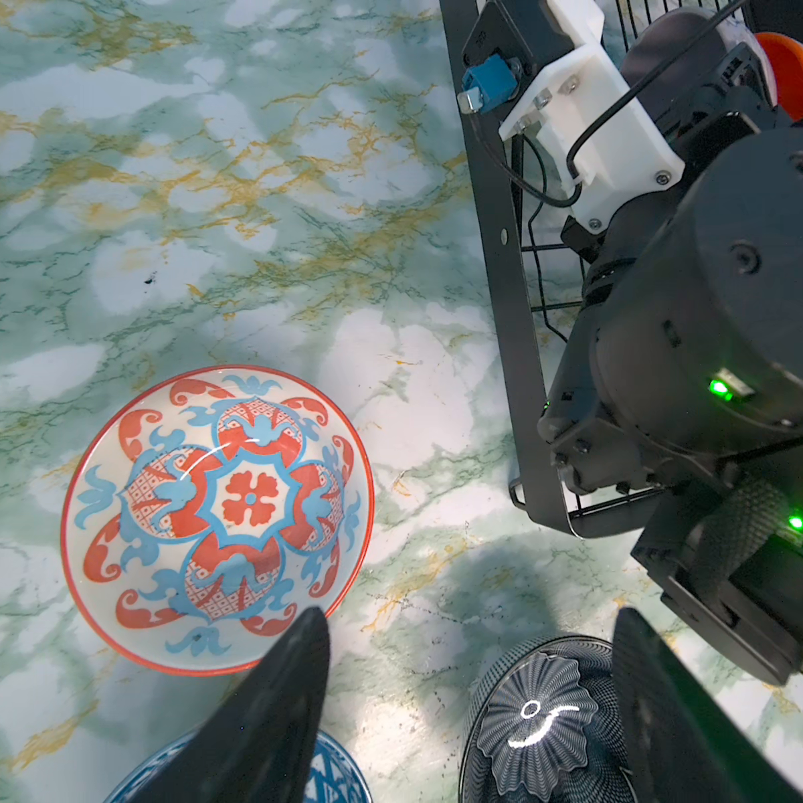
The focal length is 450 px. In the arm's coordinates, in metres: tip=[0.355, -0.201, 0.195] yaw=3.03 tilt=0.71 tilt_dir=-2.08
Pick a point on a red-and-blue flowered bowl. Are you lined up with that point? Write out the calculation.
Red-and-blue flowered bowl: pixel (218, 518)
Spot straight below the gripper: (376, 540)
Error right in the picture: about -0.076 m
Error up in the picture: about 0.008 m
Picture right, in the arm's axes = (cos(yaw), sin(yaw)) = (cos(3.03), sin(3.03)) = (-0.994, 0.111)
Picture up, in the arm's axes = (-sin(yaw), cos(yaw)) = (-0.111, -0.994)
Move = error right * picture right + error up * picture up = -0.076 * (-0.994, 0.111) + 0.008 * (-0.111, -0.994) = (0.075, -0.016) m
Target = tip + move = (0.355, -0.201) + (0.075, -0.016) = (0.430, -0.217) m
Length of the move = sqrt(0.075^2 + (-0.016)^2) = 0.077 m
Lined up (within 0.02 m)? 0.077 >= 0.02, so no
